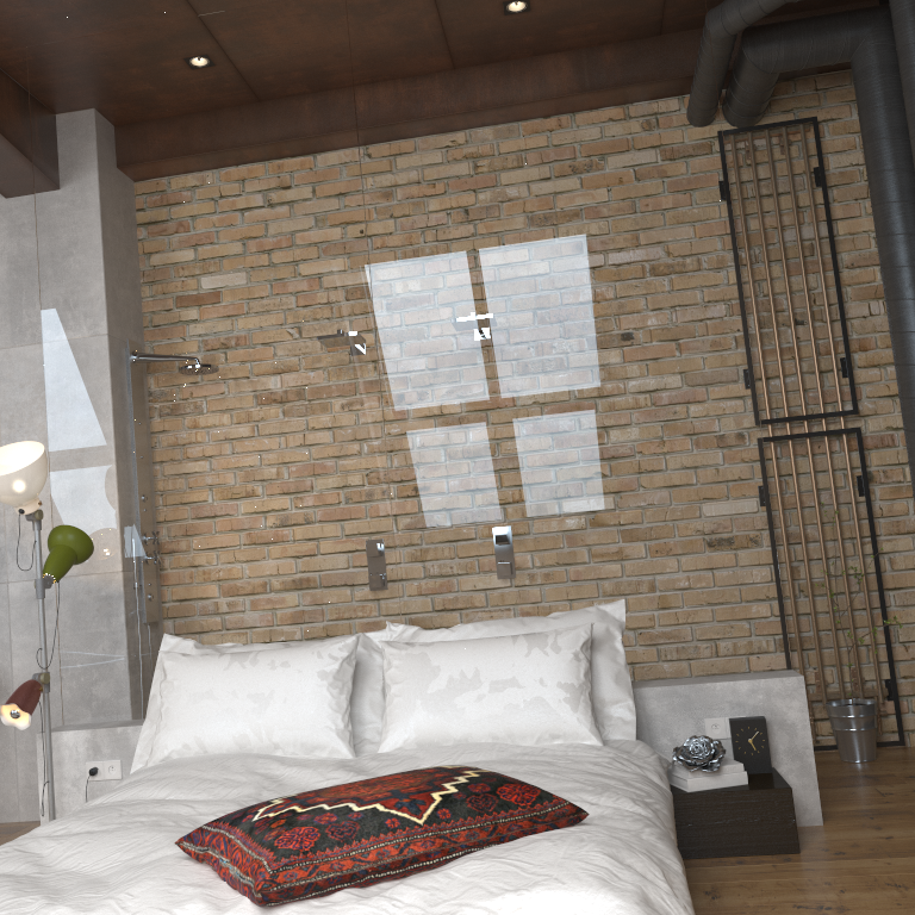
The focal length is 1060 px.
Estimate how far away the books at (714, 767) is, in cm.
344.6
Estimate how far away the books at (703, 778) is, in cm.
344.3
